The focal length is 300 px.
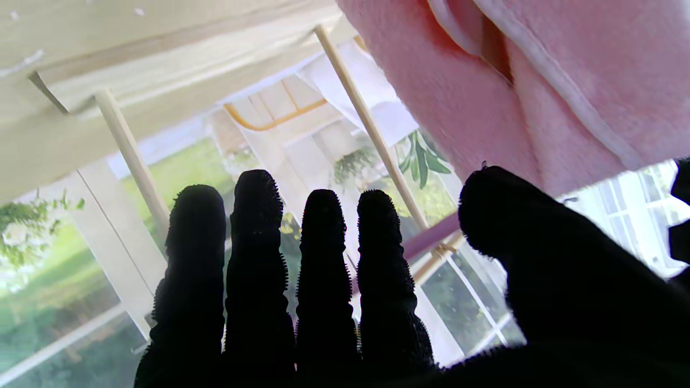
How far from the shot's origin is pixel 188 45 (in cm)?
28.7

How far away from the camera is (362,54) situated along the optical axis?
0.590 m

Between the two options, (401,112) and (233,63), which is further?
(401,112)

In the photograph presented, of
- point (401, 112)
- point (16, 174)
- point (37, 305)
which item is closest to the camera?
point (16, 174)

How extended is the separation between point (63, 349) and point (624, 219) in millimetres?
1154

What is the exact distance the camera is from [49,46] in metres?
0.217

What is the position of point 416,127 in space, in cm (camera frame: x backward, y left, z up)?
(-61.5, -17.2, 14.3)

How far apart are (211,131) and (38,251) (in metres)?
0.312

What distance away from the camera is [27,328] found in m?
0.418

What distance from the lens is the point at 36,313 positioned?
0.424m

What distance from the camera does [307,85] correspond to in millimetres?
570

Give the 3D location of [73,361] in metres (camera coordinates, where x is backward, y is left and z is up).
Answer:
(-0.432, 0.389, -0.249)

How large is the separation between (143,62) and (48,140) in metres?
0.170

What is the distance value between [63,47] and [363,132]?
0.443m

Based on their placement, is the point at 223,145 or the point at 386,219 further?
the point at 223,145

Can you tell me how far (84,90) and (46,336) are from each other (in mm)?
396

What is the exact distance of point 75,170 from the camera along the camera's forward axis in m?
0.446

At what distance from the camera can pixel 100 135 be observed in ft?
1.270

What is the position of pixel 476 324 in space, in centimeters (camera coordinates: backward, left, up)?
(-59.7, -29.0, -26.3)

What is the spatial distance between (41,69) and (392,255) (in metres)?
0.309

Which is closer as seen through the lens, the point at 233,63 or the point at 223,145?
the point at 233,63

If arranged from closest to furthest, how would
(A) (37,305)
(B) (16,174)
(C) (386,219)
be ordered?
(C) (386,219) < (B) (16,174) < (A) (37,305)

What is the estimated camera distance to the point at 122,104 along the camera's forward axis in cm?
31.5
